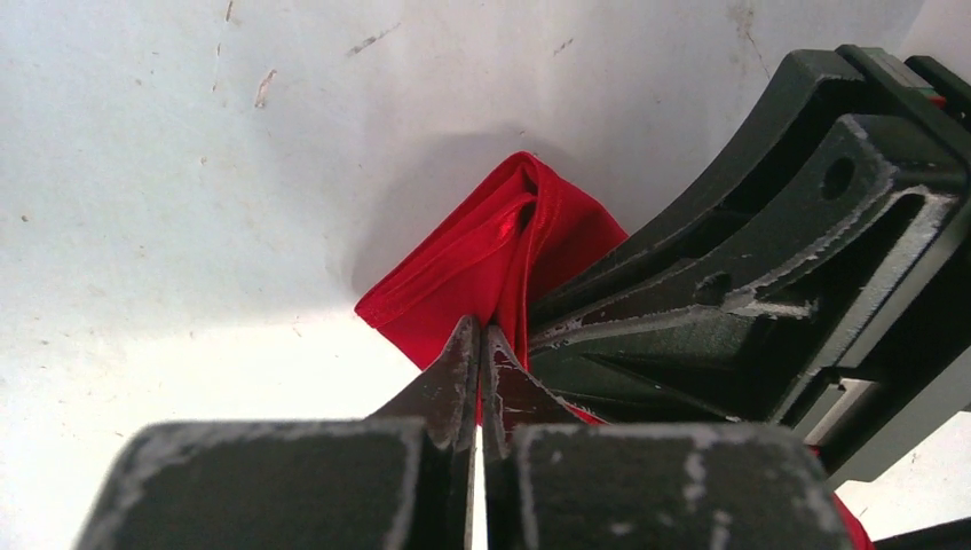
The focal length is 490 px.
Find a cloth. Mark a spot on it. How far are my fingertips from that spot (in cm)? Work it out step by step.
Where the fingertips would meet: at (482, 335), depth ≈ 14.9 cm
Cloth: at (527, 232), depth ≈ 14.3 cm
Forward = object depth − fingertip depth = 14.3 − 14.9 = -0.6 cm
Right of the fingertips ≈ 1.3 cm
Down from the fingertips ≈ -3.1 cm
Distance = √(forward² + right² + down²) = √((-0.6)² + 1.3² + (-3.1)²) = 3.4 cm
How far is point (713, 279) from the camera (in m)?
0.111
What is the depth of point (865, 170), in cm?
8.2
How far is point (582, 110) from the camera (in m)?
0.160
